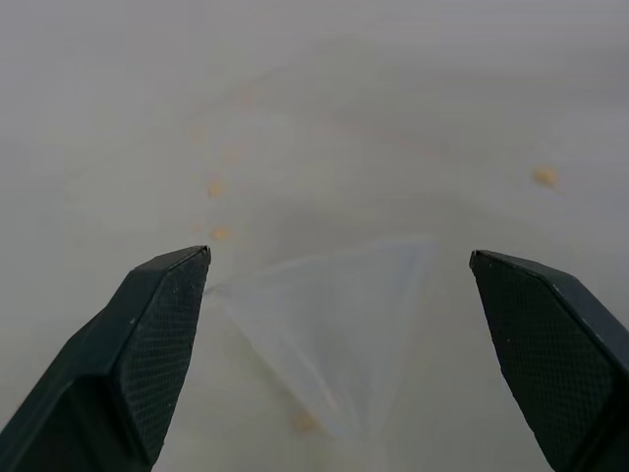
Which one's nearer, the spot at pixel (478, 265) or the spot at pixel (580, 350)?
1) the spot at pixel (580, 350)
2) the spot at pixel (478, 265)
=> 1)
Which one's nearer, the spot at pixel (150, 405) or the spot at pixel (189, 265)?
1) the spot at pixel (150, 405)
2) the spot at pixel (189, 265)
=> 1)
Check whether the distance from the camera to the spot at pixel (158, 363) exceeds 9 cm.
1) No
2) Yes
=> 1)
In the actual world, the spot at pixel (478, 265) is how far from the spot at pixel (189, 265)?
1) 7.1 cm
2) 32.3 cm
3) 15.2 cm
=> 1)
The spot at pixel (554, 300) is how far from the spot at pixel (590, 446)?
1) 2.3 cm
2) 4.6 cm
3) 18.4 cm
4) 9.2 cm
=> 1)
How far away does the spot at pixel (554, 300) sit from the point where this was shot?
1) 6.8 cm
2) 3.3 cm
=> 1)
